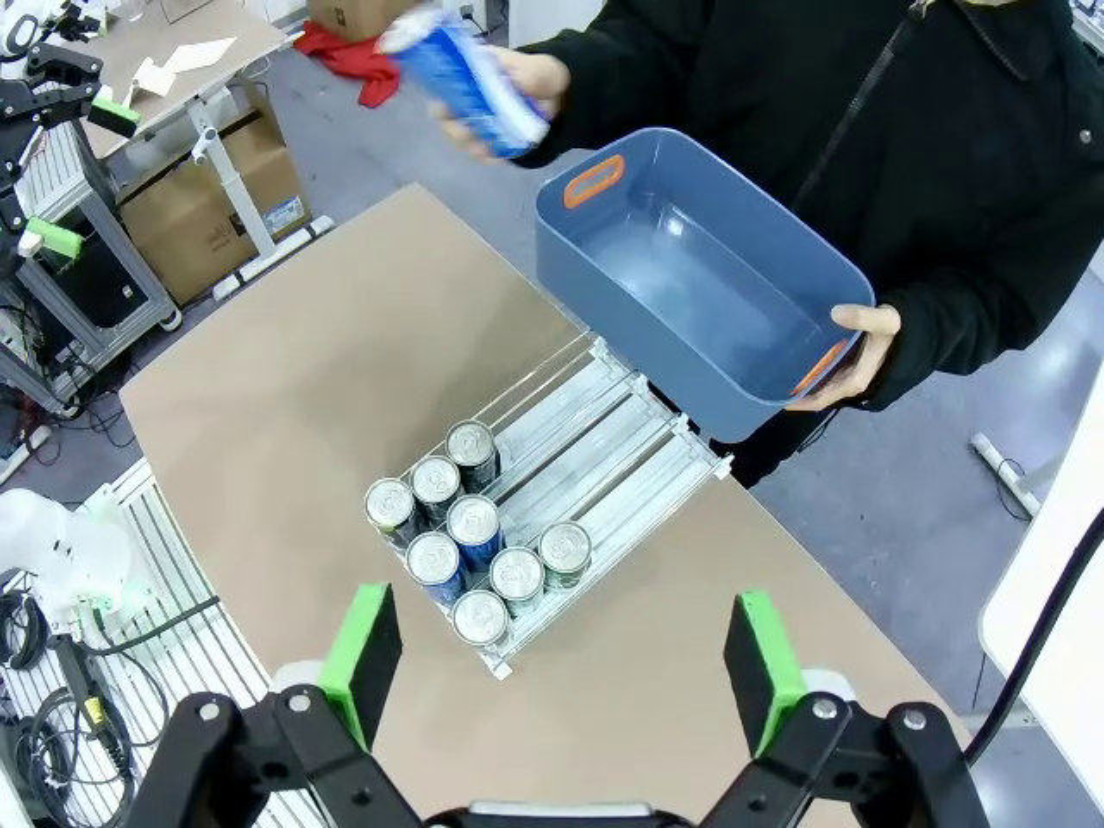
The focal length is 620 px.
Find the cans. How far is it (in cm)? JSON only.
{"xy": [468, 549], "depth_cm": 58.8}
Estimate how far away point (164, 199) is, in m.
1.59
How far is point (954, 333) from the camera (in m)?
0.50
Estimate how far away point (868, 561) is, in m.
1.64
